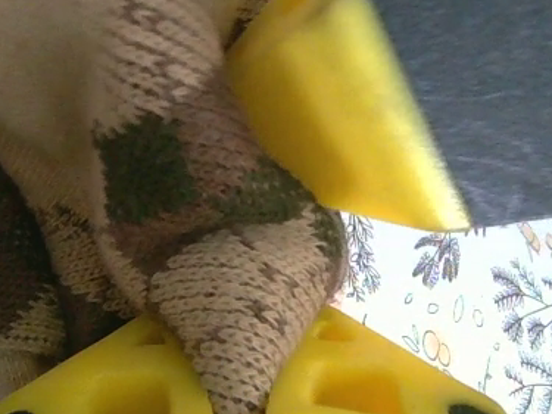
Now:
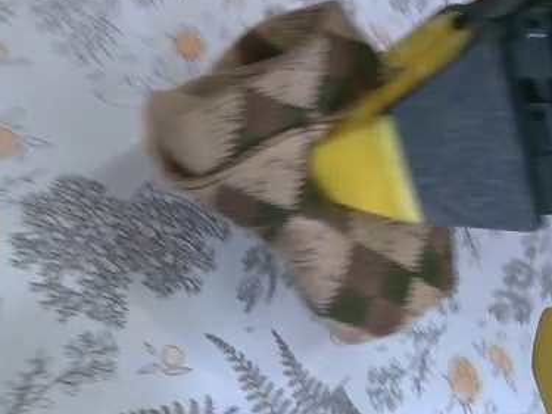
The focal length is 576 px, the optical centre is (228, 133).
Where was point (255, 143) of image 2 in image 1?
moved
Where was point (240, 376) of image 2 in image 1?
out of view
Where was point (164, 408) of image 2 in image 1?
out of view
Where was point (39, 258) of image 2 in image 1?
out of view
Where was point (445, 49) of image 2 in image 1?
moved
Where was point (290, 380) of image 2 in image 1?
out of view
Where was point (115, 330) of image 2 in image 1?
out of view
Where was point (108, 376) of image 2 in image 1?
out of view
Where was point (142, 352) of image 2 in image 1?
out of view
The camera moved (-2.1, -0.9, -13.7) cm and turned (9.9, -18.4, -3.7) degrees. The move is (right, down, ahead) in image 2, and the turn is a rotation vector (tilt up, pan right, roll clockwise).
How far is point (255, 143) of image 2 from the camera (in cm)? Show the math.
Same point in image 1: it moved, so can't triangulate
Depth ≈ 16.6 cm
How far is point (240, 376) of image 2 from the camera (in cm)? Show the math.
Same point in image 1: out of view, so can't triangulate
Depth ≈ 21.2 cm
